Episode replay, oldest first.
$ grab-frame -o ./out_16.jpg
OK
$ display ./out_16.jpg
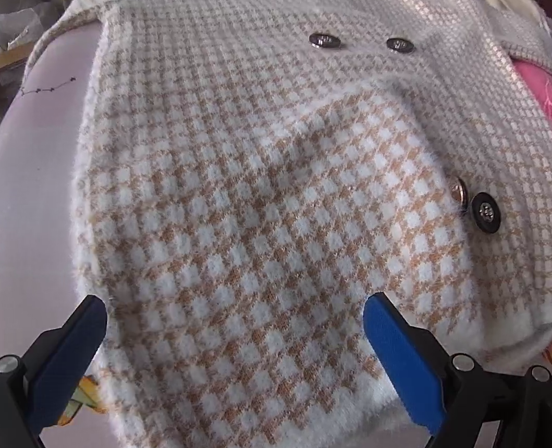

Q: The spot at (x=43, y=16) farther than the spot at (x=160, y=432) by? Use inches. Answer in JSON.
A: {"answer_in": 30.9}
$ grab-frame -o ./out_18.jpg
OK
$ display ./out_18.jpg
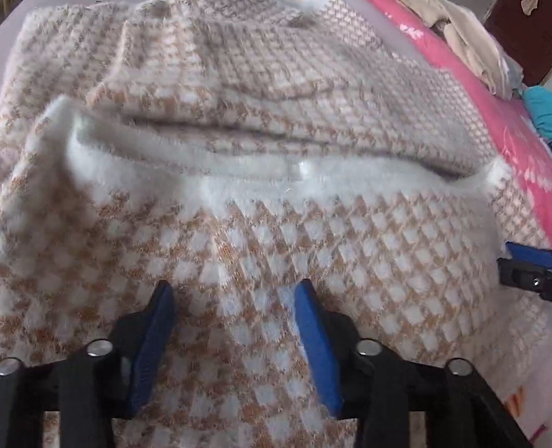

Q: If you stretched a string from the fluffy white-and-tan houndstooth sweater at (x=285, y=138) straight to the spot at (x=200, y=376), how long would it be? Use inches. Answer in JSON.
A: {"answer_in": 5.2}
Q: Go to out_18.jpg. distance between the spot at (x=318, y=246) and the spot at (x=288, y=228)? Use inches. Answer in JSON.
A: {"answer_in": 0.6}
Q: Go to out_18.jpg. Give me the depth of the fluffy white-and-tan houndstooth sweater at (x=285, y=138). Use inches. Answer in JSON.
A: {"answer_in": 7.0}
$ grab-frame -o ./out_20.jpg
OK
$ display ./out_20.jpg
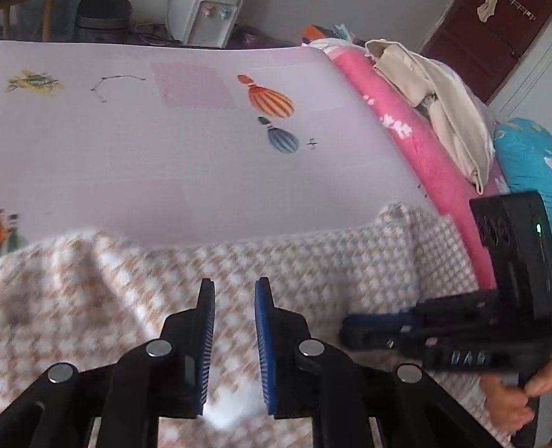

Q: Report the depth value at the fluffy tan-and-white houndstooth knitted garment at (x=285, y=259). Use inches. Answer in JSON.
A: {"answer_in": 8.7}
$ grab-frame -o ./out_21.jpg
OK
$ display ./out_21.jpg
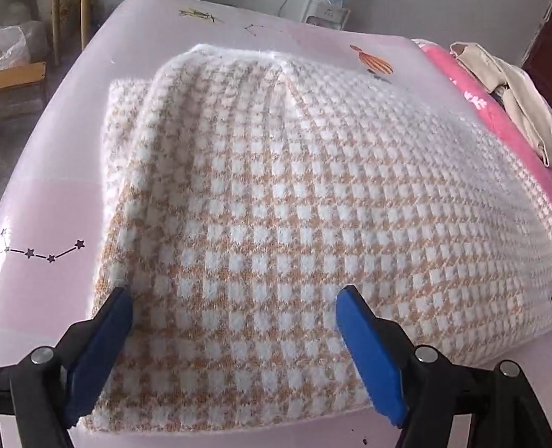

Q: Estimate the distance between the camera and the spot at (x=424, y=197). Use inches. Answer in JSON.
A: {"answer_in": 7.4}
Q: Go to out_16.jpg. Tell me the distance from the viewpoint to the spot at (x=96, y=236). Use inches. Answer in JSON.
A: {"answer_in": 5.0}
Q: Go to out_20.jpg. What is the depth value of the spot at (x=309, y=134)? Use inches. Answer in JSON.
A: {"answer_in": 15.6}
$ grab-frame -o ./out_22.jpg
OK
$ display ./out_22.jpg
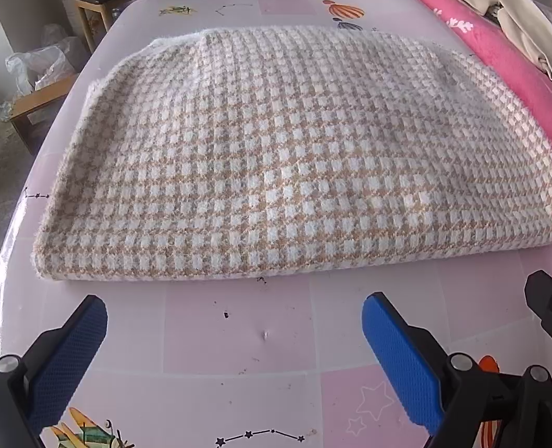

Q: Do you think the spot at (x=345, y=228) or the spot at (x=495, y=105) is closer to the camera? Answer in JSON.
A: {"answer": "spot at (x=345, y=228)"}
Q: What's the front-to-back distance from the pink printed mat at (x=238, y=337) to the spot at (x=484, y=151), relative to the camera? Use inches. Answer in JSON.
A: {"answer_in": 1.8}
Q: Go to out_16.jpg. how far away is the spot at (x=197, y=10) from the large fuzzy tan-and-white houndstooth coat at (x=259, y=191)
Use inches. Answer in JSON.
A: {"answer_in": 7.9}
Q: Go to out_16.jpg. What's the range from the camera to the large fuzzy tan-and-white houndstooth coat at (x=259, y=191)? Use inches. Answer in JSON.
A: {"answer_in": 6.1}
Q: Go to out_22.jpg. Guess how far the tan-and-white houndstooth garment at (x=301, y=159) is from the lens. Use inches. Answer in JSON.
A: {"answer_in": 8.3}
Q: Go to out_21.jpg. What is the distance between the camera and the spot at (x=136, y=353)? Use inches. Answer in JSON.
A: {"answer_in": 4.1}
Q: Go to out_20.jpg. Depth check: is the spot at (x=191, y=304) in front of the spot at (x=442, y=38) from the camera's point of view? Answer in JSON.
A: {"answer": true}
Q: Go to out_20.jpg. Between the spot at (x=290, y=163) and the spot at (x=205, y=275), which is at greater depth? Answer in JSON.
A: {"answer": "spot at (x=290, y=163)"}
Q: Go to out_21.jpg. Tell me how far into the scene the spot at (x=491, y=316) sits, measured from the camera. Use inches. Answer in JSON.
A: {"answer_in": 6.8}
